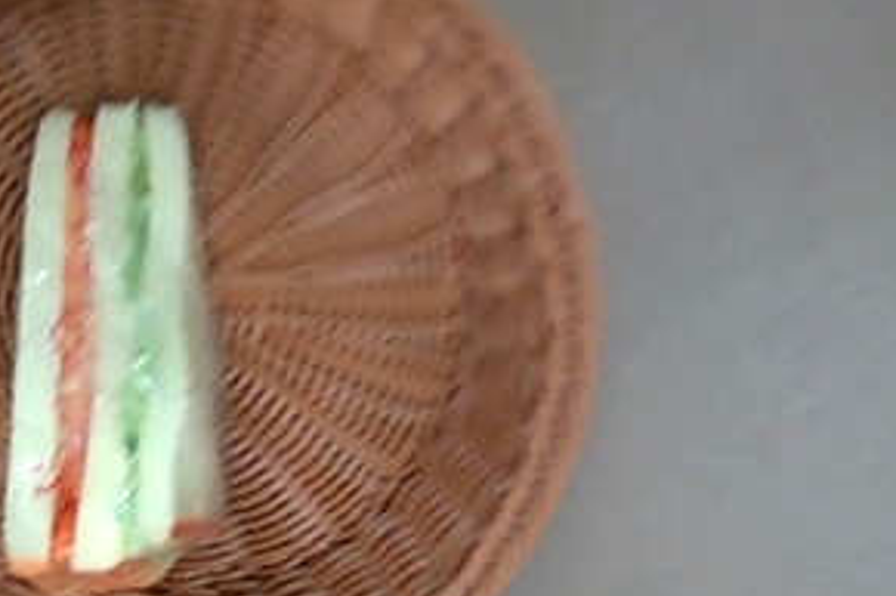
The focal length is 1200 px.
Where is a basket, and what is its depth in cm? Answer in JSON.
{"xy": [400, 106], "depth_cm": 39.8}
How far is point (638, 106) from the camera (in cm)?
40.7
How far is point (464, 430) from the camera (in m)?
0.415
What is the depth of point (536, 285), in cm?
37.9
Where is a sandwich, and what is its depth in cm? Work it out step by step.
Position in the image: (112, 341)
Edges: (16, 348), (217, 348)
Size in pixels = 217 - 16 = 201 px
Real size ~ 6.3 cm
Depth = focal length * real size / size in pixels = 1200 * 6.3 / 201 = 37.6 cm
